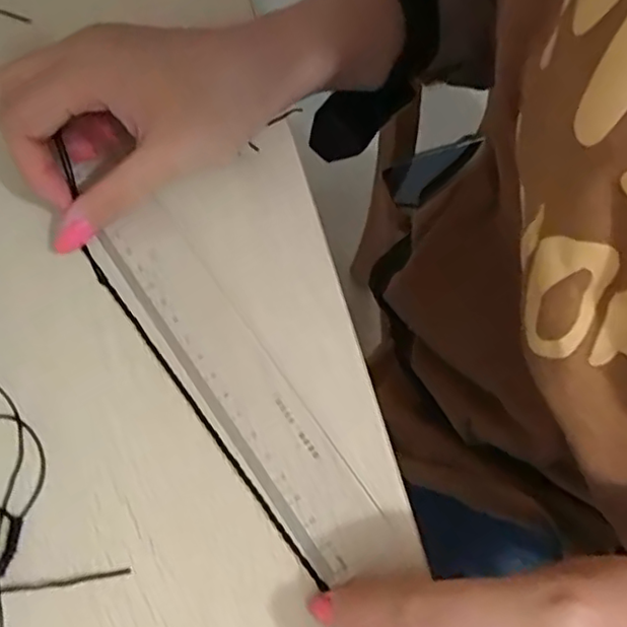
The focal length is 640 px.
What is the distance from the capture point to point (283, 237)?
0.283 metres

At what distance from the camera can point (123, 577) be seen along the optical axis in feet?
0.764

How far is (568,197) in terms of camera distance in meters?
0.215

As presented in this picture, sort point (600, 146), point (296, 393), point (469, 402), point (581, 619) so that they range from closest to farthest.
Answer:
point (581, 619) → point (600, 146) → point (296, 393) → point (469, 402)

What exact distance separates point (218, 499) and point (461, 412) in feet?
0.636

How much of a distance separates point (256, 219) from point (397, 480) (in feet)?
0.420

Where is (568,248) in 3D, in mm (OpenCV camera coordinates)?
(89, -23, 223)

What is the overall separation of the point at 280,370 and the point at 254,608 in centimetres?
8.9

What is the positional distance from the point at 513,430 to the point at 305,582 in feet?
0.604

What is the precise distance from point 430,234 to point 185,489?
0.214 metres

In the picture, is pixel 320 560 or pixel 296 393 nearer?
pixel 320 560

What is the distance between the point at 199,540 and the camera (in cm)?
23.9

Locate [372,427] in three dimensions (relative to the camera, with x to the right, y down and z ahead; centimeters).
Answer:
(2.4, 4.6, 25.4)

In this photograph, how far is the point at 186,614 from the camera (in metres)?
0.230

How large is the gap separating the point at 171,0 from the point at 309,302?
17.18 inches

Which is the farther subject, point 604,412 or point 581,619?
point 604,412

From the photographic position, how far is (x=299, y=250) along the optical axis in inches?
11.01

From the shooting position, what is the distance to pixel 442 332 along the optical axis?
14.99 inches

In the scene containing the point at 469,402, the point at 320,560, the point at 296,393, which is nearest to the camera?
the point at 320,560

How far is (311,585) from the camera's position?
9.14 inches

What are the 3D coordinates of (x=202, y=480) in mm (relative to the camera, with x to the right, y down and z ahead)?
(-43, 64, 246)

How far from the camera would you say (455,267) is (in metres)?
0.365

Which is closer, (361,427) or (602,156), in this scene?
(602,156)
